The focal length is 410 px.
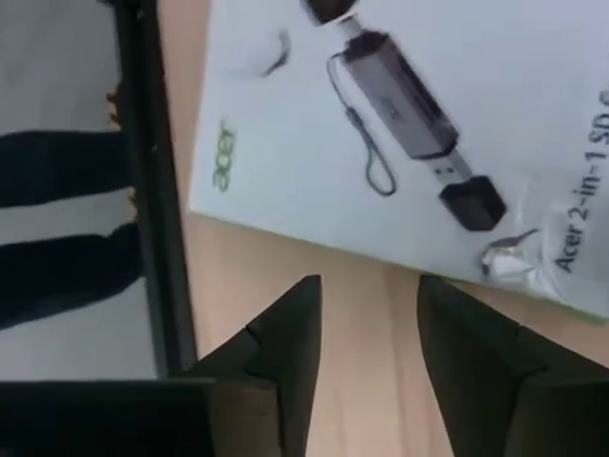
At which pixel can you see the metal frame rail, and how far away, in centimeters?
(144, 191), 15.3 centimeters

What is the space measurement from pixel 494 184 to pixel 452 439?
6.1 cm

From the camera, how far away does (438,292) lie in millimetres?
92

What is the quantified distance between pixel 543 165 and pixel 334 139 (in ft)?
0.187

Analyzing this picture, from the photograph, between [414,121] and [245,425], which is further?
[414,121]

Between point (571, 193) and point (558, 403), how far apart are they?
0.065 metres

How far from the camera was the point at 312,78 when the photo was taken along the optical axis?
4.90 inches

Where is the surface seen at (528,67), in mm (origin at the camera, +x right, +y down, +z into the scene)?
(55, -39, 96)

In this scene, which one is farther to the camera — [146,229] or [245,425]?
[146,229]

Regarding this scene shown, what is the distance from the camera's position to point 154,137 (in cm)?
15.0

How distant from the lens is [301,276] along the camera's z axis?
0.431 ft

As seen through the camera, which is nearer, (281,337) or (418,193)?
(281,337)

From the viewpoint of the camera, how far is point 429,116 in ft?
0.355

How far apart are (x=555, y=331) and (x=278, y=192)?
3.45 inches

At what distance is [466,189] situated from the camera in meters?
0.105

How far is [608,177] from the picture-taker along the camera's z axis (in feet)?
0.303

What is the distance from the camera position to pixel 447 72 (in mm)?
105

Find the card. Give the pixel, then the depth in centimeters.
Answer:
(442, 141), 10.7 centimeters

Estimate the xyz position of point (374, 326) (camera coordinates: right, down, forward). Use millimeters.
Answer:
(21, 29, 123)
